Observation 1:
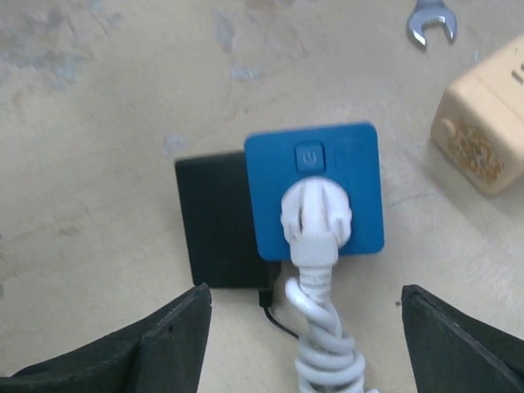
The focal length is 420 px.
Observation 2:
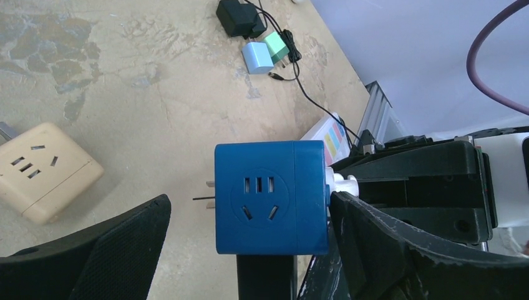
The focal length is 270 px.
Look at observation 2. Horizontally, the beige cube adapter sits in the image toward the left.
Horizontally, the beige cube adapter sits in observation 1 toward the right.
